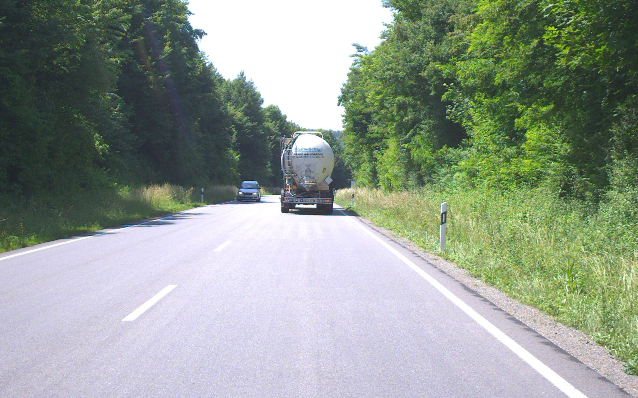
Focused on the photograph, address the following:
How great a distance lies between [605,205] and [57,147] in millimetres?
25416

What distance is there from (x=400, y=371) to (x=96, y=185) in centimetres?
4878

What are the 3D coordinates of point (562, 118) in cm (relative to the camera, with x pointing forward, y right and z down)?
(3257, 702, -218)

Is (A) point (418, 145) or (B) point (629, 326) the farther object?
(A) point (418, 145)

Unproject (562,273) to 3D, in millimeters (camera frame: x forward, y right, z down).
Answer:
(16634, 3585, 1147)

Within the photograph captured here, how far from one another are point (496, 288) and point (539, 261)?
7.37 ft

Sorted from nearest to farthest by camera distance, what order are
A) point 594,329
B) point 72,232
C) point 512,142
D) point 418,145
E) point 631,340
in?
point 631,340 < point 594,329 < point 72,232 < point 512,142 < point 418,145

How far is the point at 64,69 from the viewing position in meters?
49.5

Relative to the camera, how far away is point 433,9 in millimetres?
57218

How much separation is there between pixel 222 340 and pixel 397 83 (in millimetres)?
57683

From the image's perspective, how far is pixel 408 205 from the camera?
40.4 metres

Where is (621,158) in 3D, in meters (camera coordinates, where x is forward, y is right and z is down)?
(26.02, 6.97, -0.83)

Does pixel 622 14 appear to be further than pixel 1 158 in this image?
No

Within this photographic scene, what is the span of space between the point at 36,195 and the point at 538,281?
30.0 metres

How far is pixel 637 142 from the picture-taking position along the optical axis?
81.4 ft

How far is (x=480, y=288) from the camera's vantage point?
16467 millimetres

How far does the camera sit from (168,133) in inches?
3117

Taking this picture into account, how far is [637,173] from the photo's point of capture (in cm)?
2417

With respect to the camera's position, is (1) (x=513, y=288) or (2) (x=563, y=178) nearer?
(1) (x=513, y=288)

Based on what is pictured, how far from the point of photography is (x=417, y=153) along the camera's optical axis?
68338 millimetres

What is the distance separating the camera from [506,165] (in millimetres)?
37618

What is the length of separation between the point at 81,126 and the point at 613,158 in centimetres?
2895

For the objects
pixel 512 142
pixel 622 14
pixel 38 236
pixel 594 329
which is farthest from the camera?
pixel 512 142
